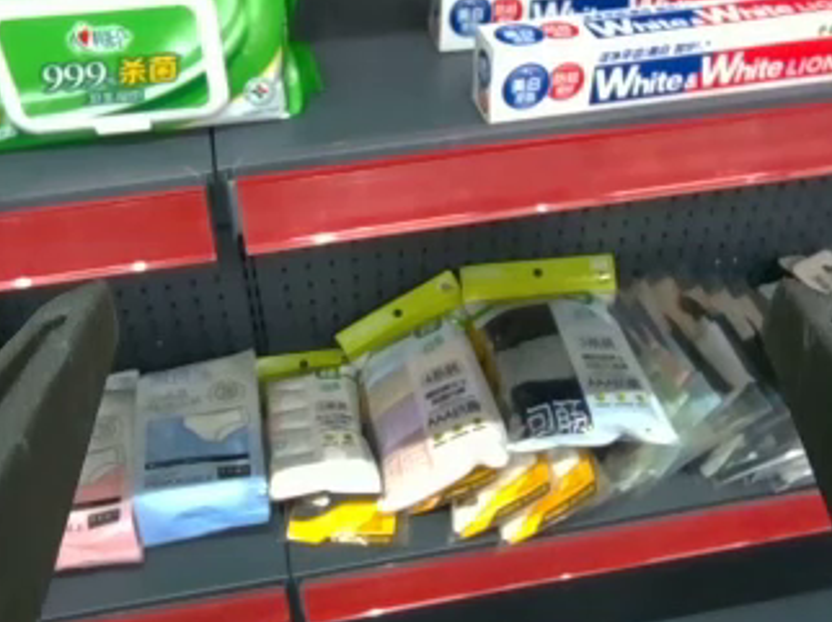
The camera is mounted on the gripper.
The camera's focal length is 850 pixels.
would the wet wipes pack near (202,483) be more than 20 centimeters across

No.

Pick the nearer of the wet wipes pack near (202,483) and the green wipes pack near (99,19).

The green wipes pack.

